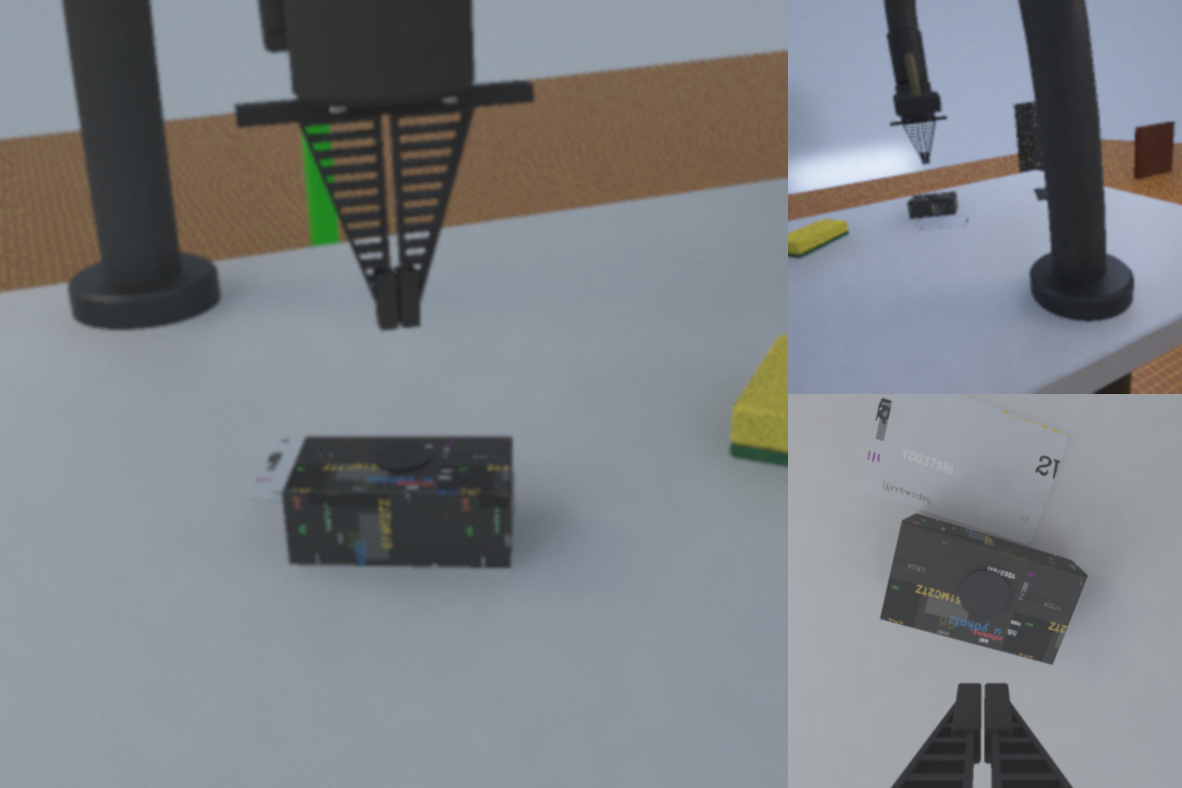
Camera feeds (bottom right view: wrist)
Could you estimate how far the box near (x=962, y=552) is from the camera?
14.7 cm

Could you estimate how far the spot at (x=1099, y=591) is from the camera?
18.5 cm

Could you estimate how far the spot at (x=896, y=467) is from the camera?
16.6 cm

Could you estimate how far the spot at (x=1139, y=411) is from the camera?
15.8 cm

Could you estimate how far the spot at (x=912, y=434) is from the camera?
16.1 cm

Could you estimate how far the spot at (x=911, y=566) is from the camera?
14.8 cm

